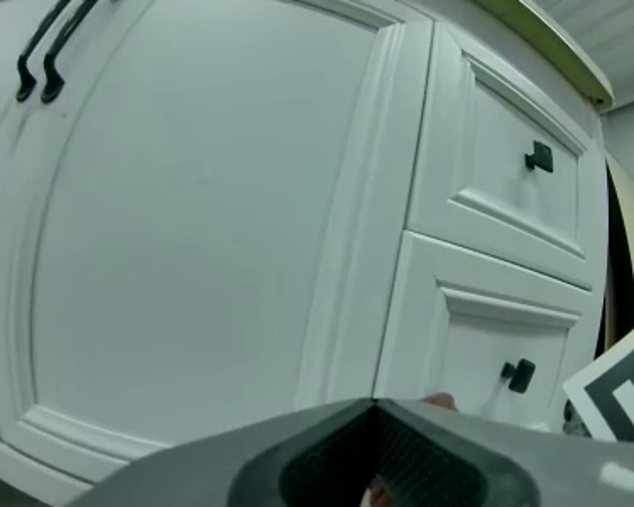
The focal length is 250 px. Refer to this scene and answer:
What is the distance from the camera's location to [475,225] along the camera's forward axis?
7.12 inches

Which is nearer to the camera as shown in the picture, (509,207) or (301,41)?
(301,41)

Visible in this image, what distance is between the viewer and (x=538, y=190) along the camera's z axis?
0.206 metres

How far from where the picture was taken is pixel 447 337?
0.561 feet

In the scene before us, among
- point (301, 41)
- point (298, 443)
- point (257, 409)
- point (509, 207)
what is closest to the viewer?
point (298, 443)

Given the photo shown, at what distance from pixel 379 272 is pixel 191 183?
0.431 ft

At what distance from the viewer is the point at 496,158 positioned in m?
0.197

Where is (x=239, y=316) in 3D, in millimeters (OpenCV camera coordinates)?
(-47, 38, 151)

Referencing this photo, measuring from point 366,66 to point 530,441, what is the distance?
247mm

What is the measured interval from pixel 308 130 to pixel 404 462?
0.191m

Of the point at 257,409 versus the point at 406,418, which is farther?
the point at 257,409

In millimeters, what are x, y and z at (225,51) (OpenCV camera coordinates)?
(-72, -147, 162)

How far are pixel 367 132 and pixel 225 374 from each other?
0.185 metres

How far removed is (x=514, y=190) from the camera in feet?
0.653

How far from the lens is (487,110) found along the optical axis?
19.8 cm

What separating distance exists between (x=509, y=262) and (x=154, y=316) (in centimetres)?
27.0

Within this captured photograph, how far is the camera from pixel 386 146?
172 millimetres

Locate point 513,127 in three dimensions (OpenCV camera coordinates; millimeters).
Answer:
(198, -139, 205)

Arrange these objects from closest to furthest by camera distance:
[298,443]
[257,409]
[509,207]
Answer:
1. [298,443]
2. [257,409]
3. [509,207]

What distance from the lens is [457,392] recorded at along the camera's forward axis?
17.1 cm

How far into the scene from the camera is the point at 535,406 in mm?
187

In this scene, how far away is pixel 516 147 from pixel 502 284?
0.149 m

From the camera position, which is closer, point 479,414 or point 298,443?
point 298,443
